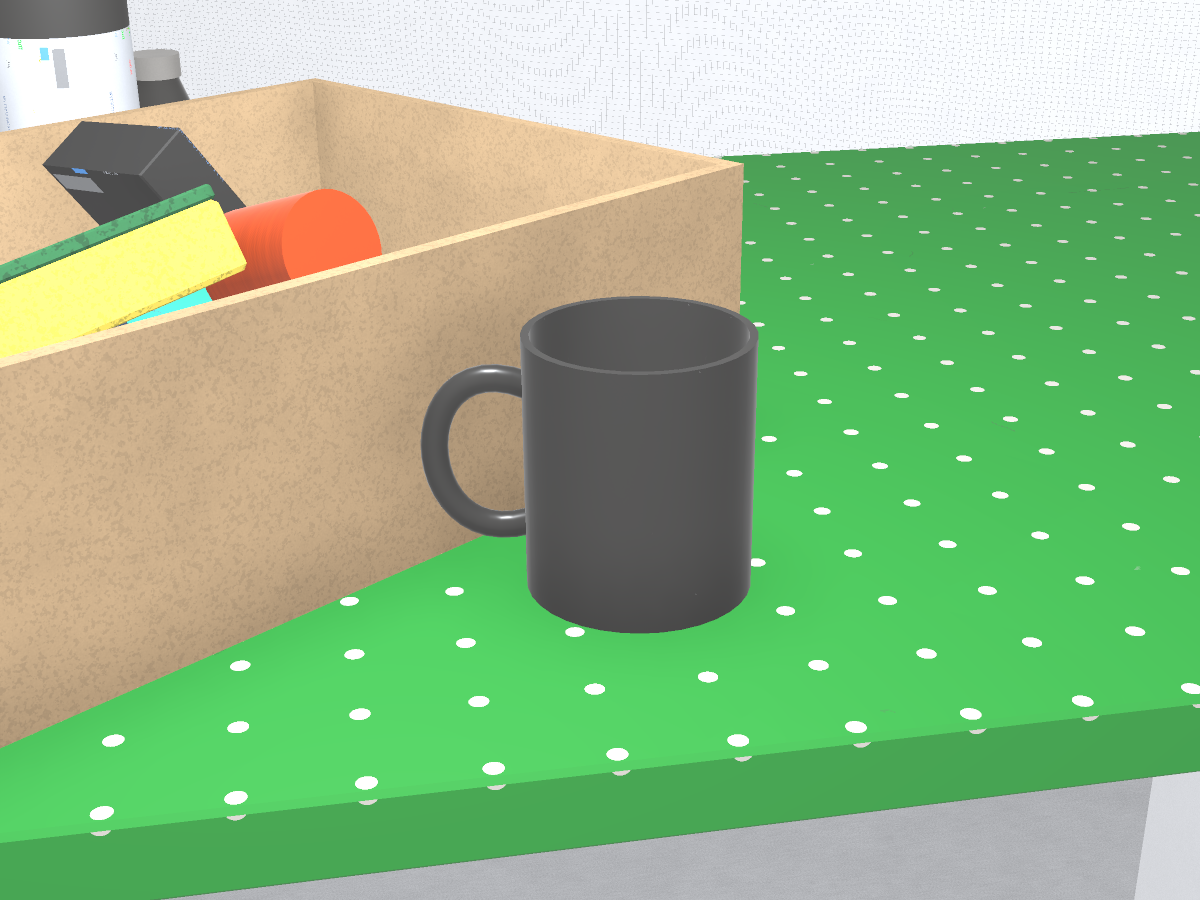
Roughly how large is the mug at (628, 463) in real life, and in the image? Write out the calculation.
Actual size ≈ 11.8 cm
Opposite edges: (421, 457), (753, 468)
Size in pixels = √((753 − 421)² + (468 − 457)²) = 332 px
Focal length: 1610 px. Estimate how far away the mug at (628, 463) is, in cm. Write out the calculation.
Depth = focal length × actual size / size in pixels = 1610 × 11.8 / 332 = 57.2 cm
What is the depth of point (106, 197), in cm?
72.5
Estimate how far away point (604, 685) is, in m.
0.53
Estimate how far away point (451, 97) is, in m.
4.26
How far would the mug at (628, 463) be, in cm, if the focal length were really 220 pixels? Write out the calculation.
Depth = focal length × actual size / size in pixels = 220 × 11.8 / 332 = 7.8 cm
